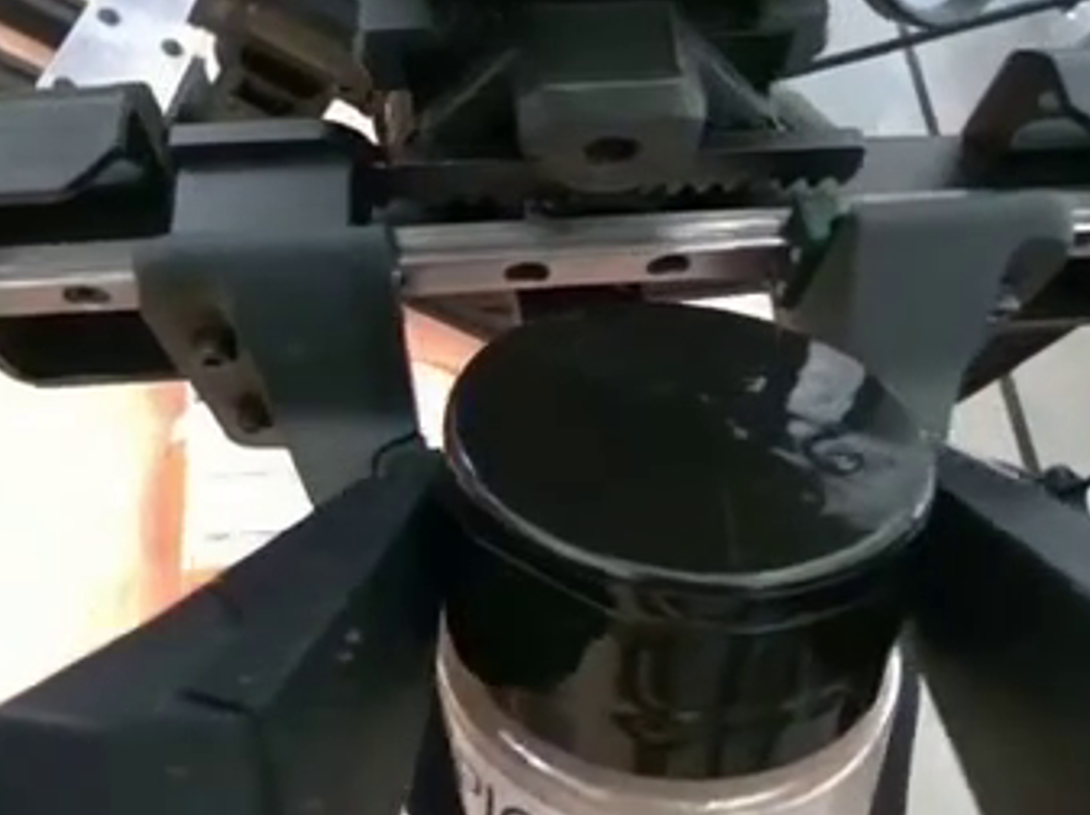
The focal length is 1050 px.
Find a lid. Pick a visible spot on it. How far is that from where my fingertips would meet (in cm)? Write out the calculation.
Where the fingertips would meet: pixel (658, 478), depth ~ 11.0 cm
Lid: pixel (693, 464), depth ~ 9.1 cm
Ahead = object depth - fingertip depth = 9.1 - 11.0 = -1.9 cm
Right of the fingertips ~ 0.1 cm
Down from the fingertips ~ -0.4 cm
Distance = sqrt(ahead**2 + right**2 + down**2) = sqrt((-1.9)**2 + 0.1**2 + (-0.4)**2) = 1.9 cm
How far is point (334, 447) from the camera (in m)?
0.124
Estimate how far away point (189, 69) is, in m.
0.487
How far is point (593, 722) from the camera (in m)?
0.087
